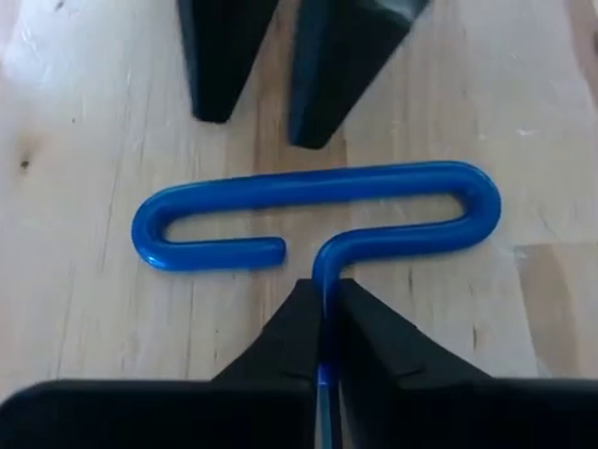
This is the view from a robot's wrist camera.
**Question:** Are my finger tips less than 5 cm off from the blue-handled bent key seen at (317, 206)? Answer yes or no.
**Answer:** yes

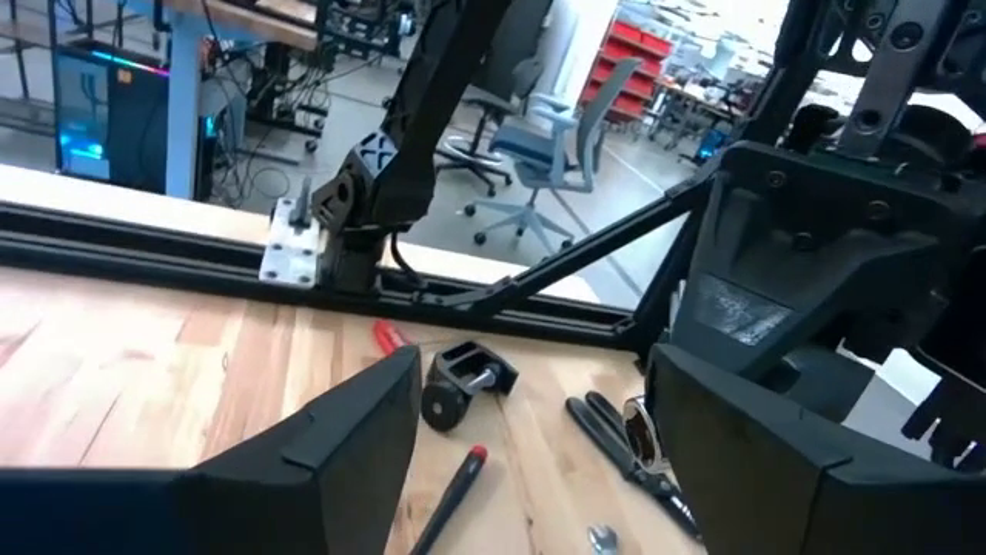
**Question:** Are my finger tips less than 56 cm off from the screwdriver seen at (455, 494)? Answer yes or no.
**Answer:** yes

